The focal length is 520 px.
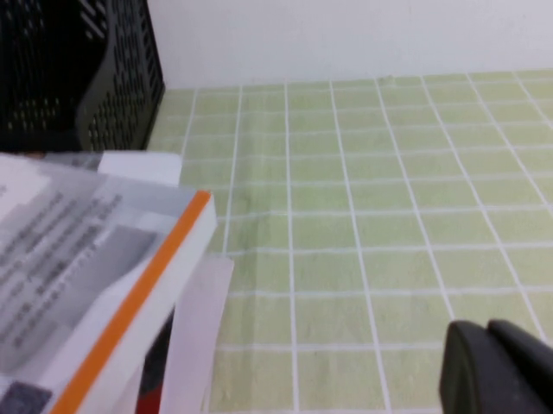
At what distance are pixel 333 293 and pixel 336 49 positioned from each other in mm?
305

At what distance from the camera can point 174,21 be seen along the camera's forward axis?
528mm

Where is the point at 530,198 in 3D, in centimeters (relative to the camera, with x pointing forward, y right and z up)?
(43.0, 21.3, 1.2)

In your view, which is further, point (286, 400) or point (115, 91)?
point (115, 91)

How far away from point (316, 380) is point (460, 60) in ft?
1.370

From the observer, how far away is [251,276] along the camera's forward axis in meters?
0.374

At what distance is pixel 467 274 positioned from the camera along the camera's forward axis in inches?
14.60

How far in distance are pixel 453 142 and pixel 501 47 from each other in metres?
0.158

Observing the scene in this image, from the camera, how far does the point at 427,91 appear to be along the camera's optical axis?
560 millimetres

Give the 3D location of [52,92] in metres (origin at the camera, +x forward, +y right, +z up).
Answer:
(0.566, -0.233, 0.130)

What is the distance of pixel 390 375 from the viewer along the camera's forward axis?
12.32 inches

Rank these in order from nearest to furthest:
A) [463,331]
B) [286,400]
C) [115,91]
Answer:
1. [463,331]
2. [286,400]
3. [115,91]

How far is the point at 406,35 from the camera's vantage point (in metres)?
0.553

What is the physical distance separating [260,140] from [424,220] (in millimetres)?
176

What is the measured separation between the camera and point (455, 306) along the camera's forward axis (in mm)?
350

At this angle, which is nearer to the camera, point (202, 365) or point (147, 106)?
point (202, 365)

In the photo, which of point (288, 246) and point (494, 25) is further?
point (494, 25)

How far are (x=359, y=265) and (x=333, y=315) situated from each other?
5.0cm

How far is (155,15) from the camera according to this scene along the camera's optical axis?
52.3cm

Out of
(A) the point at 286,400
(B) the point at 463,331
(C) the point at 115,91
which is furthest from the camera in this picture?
(C) the point at 115,91

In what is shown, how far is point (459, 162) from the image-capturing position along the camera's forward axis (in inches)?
18.44

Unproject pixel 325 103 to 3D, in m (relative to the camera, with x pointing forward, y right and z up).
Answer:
(0.550, 0.058, 0.116)

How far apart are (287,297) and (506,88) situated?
1.207ft
